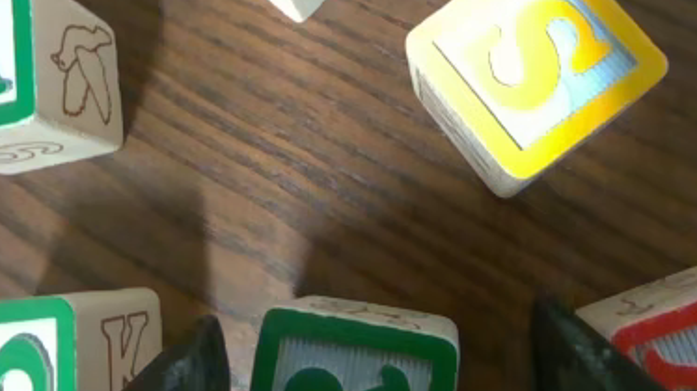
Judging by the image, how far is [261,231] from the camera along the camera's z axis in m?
0.126

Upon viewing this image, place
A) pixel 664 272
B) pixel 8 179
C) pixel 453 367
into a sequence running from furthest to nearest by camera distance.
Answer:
1. pixel 8 179
2. pixel 664 272
3. pixel 453 367

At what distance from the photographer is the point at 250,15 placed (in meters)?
0.132

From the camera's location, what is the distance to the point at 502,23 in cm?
9.2

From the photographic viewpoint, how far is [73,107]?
0.115m

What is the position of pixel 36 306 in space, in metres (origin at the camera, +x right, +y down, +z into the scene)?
(-0.050, 0.018, 0.100)

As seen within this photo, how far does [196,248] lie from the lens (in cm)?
12.8

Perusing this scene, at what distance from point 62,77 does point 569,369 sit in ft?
0.326

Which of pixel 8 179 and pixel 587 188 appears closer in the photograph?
pixel 587 188

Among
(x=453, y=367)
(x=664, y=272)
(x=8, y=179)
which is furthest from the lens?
(x=8, y=179)

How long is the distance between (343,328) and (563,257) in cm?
4.9

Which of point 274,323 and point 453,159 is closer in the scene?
point 274,323

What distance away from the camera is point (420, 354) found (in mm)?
89

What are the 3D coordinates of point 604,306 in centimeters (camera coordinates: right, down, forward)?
(4.5, 1.9, 10.8)

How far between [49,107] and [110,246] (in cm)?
3.5

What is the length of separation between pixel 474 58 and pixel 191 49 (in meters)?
0.069

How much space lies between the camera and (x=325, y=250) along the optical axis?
0.406 feet

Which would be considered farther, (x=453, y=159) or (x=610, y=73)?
(x=453, y=159)

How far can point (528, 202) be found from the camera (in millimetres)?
118

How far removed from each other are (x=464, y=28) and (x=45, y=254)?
101 millimetres

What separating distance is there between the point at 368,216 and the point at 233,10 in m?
0.055

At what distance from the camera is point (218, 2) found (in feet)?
0.438

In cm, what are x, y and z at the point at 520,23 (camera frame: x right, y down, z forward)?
(2.7, -2.7, 9.1)
